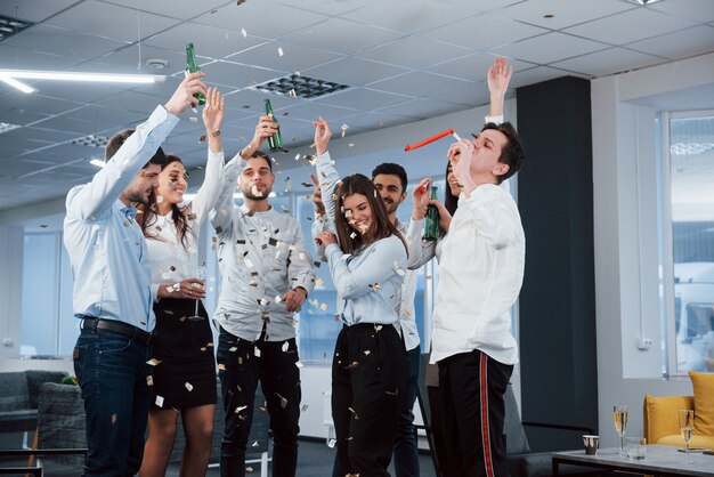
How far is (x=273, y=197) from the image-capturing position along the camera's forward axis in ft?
42.3

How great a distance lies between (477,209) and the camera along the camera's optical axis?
9.46 ft

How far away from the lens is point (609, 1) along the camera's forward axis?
5.97m

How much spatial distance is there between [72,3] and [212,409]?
342cm

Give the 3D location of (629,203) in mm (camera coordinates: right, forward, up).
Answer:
(2190, 7602, 280)

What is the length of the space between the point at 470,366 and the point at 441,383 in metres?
0.14

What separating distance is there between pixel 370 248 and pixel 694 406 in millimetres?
3748

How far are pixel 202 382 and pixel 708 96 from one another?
5.42 m

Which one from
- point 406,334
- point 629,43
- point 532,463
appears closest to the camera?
point 406,334

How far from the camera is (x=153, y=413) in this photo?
349 centimetres

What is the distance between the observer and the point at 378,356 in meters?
3.52

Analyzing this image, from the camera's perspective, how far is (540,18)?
6.28 metres

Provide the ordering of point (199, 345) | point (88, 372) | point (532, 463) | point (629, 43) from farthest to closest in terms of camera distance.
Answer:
1. point (629, 43)
2. point (532, 463)
3. point (199, 345)
4. point (88, 372)

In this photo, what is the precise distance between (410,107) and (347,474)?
548cm

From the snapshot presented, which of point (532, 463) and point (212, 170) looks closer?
point (212, 170)

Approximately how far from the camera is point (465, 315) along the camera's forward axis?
2.93 m

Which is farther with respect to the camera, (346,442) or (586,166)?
(586,166)

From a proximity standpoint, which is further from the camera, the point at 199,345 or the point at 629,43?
the point at 629,43

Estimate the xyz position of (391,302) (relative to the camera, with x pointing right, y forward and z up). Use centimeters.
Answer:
(14, 370, -25)

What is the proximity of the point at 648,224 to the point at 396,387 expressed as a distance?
482cm

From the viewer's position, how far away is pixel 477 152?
122 inches

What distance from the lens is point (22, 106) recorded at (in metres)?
8.65

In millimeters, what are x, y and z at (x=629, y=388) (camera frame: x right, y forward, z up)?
(2122, 7367, -1170)
